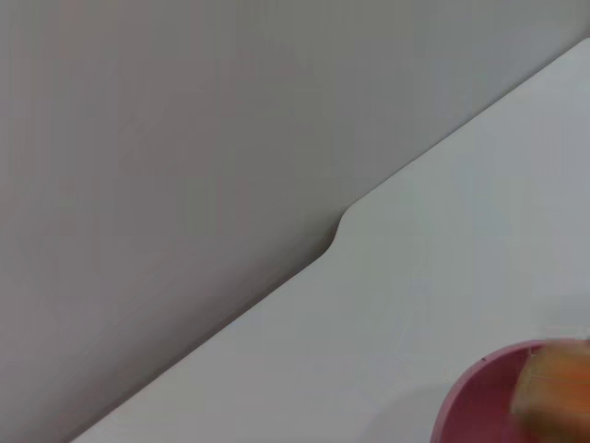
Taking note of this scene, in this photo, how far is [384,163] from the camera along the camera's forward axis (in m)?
0.483

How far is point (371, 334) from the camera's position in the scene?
39.0cm

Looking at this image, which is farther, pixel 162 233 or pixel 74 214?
pixel 162 233

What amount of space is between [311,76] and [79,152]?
0.520 feet

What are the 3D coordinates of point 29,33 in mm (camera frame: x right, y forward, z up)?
(-113, 247, 83)

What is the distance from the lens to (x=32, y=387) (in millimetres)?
356

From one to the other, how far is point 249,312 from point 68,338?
0.126 m

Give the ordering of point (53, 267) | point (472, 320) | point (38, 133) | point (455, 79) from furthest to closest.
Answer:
point (455, 79), point (472, 320), point (53, 267), point (38, 133)

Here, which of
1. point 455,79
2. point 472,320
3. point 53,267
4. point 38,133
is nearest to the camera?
point 38,133

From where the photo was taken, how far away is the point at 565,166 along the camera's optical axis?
18.71 inches

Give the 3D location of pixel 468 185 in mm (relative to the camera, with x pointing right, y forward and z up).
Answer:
(152, 477, 32)

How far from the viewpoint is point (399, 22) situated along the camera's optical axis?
40.3 centimetres

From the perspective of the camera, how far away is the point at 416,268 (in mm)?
425

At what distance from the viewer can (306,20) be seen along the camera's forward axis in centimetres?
34.5

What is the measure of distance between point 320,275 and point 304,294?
0.071ft

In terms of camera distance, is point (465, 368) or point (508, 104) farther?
point (508, 104)

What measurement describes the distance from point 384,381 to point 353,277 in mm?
89

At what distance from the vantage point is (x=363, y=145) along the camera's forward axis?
450mm

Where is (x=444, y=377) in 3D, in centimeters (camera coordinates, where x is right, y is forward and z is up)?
(9.9, 36.0, -9.8)

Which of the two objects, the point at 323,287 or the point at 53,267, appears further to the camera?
the point at 323,287

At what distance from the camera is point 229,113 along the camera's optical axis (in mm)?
342

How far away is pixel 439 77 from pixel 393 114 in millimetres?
55

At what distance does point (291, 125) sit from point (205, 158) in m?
0.069
